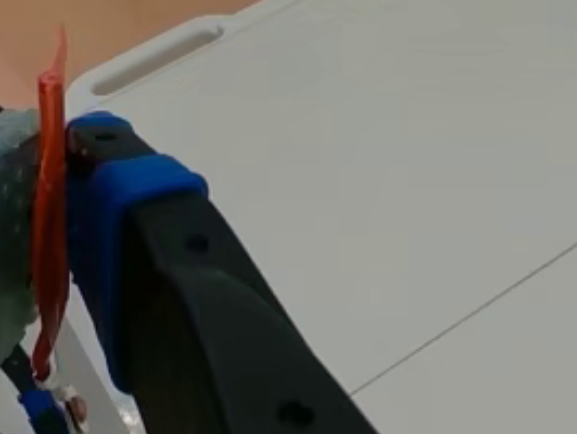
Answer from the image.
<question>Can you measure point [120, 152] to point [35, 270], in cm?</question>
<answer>approximately 2.2 centimeters</answer>
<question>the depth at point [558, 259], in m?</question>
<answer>approximately 0.473 meters</answer>
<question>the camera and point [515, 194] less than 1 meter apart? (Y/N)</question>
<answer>Y</answer>
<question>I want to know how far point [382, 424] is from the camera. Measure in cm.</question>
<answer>approximately 42.4 centimeters</answer>
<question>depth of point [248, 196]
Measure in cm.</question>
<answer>approximately 50.5 centimeters</answer>
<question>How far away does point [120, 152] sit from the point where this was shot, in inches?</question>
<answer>approximately 4.4 inches</answer>
